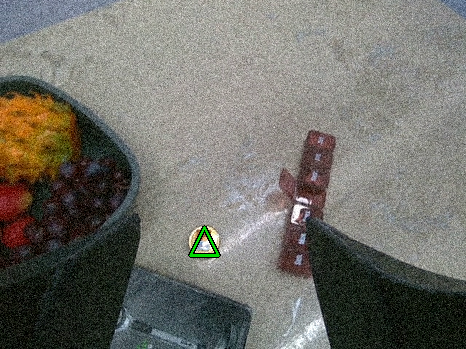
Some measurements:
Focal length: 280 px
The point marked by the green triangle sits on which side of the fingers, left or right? left
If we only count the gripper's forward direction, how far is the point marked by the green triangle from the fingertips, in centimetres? 8.9 centimetres
